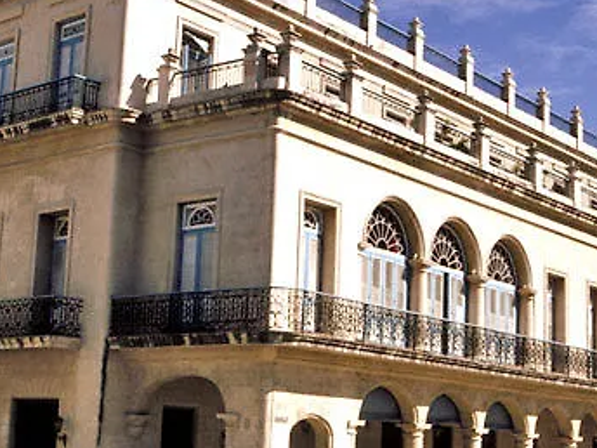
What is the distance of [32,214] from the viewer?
22.8 m

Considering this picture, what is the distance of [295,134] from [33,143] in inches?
235

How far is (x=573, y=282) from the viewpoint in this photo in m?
28.9

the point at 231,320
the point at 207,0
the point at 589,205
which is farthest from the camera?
the point at 589,205

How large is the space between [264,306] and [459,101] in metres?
12.9

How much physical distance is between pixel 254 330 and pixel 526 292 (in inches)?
398

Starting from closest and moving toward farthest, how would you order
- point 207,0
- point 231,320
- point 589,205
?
point 231,320
point 207,0
point 589,205

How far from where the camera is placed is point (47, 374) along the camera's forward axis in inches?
849

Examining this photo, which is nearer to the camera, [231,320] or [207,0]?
[231,320]

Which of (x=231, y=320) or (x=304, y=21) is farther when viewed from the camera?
(x=304, y=21)

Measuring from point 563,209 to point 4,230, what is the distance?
13.7m

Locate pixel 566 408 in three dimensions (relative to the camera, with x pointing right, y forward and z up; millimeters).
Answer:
(6693, 27704, -4613)

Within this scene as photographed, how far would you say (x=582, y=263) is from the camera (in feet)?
96.5

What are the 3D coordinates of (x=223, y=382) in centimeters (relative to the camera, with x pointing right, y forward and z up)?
(-134, 1988, -283)

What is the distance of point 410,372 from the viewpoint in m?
22.2

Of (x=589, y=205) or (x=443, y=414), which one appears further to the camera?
(x=589, y=205)

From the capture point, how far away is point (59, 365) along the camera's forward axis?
21395 mm

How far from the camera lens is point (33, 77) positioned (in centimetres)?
2374

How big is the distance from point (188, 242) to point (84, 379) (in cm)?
322

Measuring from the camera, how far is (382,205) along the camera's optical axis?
23007mm

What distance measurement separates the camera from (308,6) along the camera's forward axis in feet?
84.9

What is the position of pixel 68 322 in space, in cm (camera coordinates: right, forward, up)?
(-434, 2118, -185)

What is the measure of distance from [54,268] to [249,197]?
16.3 feet
